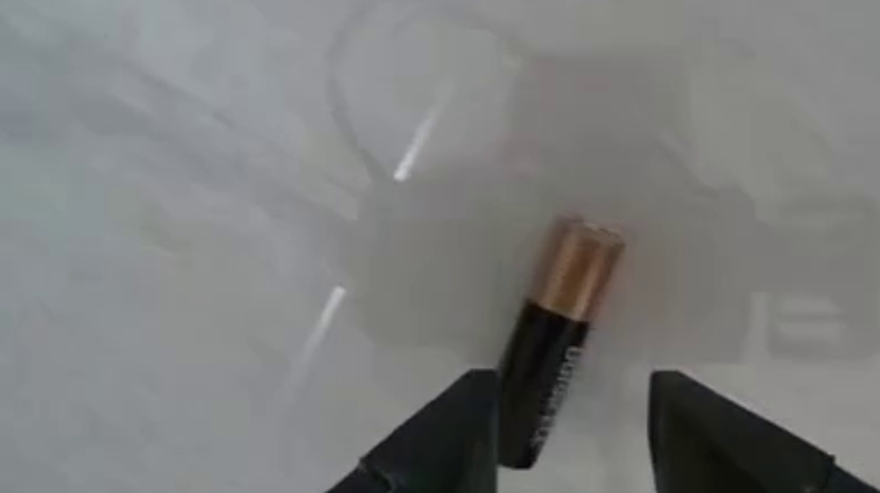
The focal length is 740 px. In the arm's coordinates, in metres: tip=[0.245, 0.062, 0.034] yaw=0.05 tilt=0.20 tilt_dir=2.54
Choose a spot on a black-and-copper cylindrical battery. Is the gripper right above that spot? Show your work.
Black-and-copper cylindrical battery: pixel (584, 245)
Spot straight below the gripper: (592, 325)
Error right in the image ≈ -0.002 m
Error up in the image ≈ 0.016 m
Image right, in the arm's axes = (cos(yaw), sin(yaw)) = (cos(0.05), sin(0.05)) = (0.999, 0.050)
Image up, in the arm's axes = (-sin(yaw), cos(yaw)) = (-0.050, 0.999)
Move = error right · image right + error up · image up = -0.002 · (0.999, 0.050) + 0.016 · (-0.050, 0.999) = (-0.003, 0.016) m
New position = tip + move = (0.245, 0.062) + (-0.003, 0.016) = (0.242, 0.078) m
Length of the move = √((-0.003)² + 0.016²) = 0.016 m
Lined up (within 0.02 m)? 0.016 < 0.02, so yes
